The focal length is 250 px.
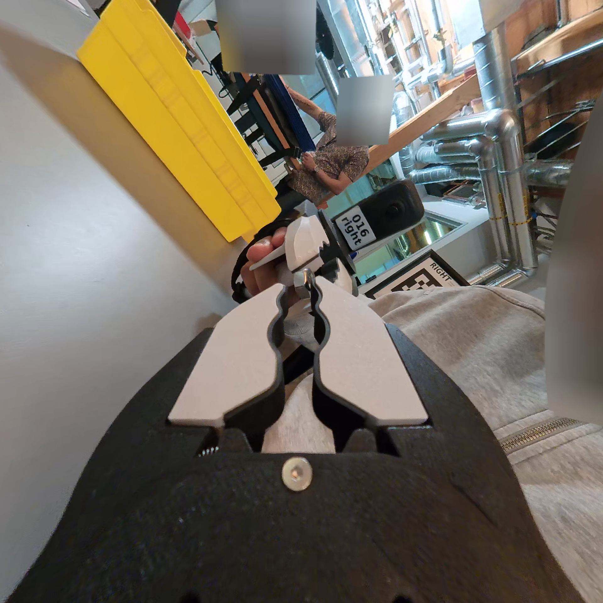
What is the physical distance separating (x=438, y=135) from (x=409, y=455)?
3527 mm

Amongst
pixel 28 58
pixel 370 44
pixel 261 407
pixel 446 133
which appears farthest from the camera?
pixel 370 44

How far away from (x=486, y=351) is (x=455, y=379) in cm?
5.1

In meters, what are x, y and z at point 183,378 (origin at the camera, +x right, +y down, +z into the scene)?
(-0.035, 0.023, 0.075)

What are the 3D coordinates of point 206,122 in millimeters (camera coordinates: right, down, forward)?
(-121, -228, 321)

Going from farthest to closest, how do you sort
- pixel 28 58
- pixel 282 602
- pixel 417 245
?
pixel 417 245, pixel 28 58, pixel 282 602

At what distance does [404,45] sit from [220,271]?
5.133 meters

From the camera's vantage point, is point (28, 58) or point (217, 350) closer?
point (217, 350)

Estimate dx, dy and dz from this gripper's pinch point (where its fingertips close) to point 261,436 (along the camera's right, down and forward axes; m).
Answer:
(-0.033, 0.125, 0.073)

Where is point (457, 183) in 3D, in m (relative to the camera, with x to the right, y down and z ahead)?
(2.315, -1.749, 3.763)

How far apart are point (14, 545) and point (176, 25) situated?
15.255ft

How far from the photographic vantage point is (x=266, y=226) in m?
0.227

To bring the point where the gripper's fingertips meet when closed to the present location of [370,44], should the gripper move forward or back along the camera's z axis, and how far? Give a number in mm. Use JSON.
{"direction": "forward", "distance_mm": 3377}

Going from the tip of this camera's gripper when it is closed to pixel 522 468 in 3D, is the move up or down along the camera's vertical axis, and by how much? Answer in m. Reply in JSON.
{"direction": "down", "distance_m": 0.143}

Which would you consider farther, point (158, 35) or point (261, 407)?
point (158, 35)

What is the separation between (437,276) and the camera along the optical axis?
3.195ft

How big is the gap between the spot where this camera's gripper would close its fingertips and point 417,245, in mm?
5051

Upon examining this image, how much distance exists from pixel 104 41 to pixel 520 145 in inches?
114.67

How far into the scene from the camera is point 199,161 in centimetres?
34.6

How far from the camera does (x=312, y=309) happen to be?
13.0 centimetres

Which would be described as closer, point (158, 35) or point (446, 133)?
point (158, 35)

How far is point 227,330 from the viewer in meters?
0.092

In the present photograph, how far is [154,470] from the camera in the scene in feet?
0.177

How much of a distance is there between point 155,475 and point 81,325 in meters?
0.121

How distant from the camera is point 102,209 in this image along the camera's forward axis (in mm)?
198

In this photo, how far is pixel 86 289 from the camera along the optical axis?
5.87 inches

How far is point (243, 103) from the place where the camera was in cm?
137.1
